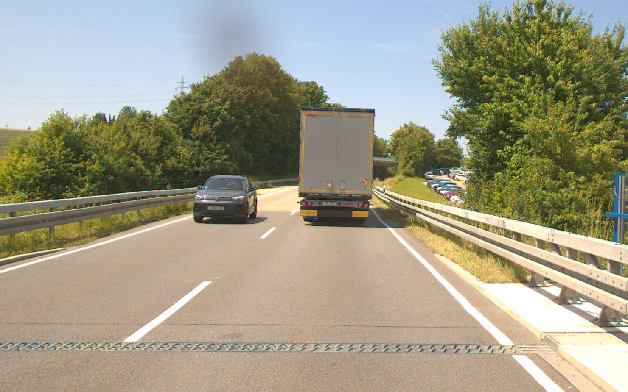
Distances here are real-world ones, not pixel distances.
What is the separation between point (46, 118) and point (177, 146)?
17.2m

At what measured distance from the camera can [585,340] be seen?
6.19m

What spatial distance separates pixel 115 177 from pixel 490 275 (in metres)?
44.0

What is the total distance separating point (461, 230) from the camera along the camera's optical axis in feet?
48.2

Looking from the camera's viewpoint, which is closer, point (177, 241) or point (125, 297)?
point (125, 297)

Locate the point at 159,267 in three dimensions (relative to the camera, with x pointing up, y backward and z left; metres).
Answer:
(-1.19, -12.10, 2.68)

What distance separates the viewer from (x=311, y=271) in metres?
11.7

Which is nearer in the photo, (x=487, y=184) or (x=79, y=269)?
(x=79, y=269)

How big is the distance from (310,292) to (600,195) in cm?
1474

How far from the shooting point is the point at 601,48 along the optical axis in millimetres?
27745

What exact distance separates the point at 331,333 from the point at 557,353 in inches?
84.8

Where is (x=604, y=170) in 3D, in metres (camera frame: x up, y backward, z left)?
(0.77, -21.59, -9.39)

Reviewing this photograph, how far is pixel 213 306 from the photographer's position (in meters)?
8.49

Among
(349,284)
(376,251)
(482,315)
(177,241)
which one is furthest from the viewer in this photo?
(177,241)

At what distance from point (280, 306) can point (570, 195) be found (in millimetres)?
15075

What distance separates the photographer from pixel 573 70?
83.4 feet

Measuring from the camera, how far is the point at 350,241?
17478mm

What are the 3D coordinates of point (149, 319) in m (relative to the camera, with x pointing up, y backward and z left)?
(-1.29, -7.66, 1.79)

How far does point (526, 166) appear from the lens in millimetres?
24319

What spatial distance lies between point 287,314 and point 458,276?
4.16 m

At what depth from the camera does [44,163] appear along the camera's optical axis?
47828 mm

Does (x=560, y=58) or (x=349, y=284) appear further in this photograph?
(x=560, y=58)

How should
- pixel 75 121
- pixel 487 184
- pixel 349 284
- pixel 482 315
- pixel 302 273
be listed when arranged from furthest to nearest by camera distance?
pixel 75 121
pixel 487 184
pixel 302 273
pixel 349 284
pixel 482 315
